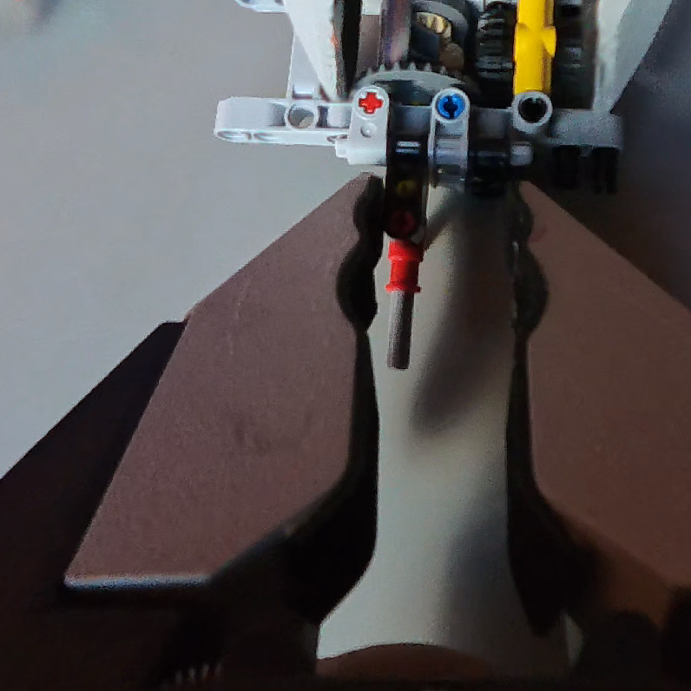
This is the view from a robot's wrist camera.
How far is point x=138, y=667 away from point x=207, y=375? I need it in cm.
3 centimeters
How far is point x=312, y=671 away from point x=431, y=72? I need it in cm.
11 centimeters
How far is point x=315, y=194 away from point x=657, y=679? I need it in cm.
13 centimeters
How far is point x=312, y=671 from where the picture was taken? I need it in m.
0.06 meters
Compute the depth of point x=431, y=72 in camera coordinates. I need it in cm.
13 centimeters
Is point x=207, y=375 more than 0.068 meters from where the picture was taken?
yes
